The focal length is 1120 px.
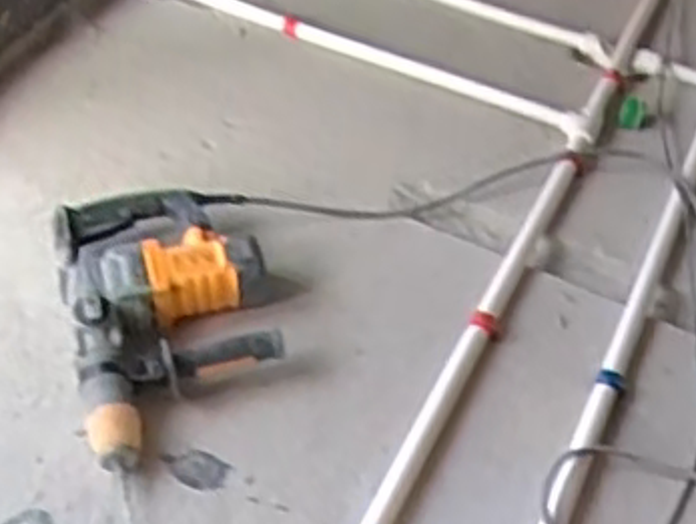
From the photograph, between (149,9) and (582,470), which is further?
(149,9)

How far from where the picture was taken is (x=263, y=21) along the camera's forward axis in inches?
70.76

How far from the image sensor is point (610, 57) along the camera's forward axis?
1810 mm

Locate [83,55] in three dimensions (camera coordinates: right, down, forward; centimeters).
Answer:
(-40.4, -31.6, 172.1)

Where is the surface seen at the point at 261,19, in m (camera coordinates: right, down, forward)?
(-0.139, -0.391, 1.808)

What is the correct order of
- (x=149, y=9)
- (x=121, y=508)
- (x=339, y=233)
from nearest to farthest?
1. (x=121, y=508)
2. (x=339, y=233)
3. (x=149, y=9)

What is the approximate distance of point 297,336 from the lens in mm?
1316

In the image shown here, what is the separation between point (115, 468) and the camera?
119.2 centimetres

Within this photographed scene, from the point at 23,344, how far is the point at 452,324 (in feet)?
1.70

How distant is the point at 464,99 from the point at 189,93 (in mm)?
407

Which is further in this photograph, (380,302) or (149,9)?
(149,9)

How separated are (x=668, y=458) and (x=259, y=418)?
0.47m

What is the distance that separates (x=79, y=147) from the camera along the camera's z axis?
155.7 centimetres

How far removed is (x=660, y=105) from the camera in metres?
1.75

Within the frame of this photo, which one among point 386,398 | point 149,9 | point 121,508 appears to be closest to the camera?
point 121,508

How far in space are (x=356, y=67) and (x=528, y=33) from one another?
0.32 m

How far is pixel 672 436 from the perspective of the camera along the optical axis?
1.29 m

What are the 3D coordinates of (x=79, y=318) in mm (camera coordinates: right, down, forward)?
(-297, 62, 1248)

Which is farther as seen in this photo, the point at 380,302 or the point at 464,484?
the point at 380,302

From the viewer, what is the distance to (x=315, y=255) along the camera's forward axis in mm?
1432

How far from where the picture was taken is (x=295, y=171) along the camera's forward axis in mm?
1567

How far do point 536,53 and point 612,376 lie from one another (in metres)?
0.69

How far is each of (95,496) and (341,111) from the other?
2.259 ft
